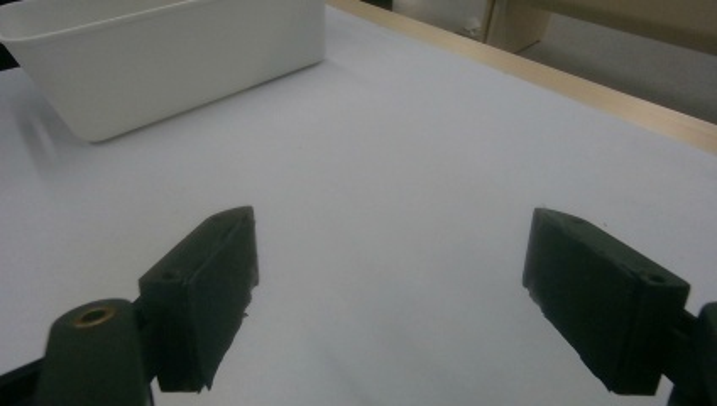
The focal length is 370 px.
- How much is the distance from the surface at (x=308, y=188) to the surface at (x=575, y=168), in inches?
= 8.3
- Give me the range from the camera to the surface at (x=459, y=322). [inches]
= 8.0
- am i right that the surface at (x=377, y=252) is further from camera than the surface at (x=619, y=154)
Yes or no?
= No
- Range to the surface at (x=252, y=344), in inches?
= 7.7
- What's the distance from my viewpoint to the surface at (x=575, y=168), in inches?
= 11.4
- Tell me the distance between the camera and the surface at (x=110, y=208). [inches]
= 10.6
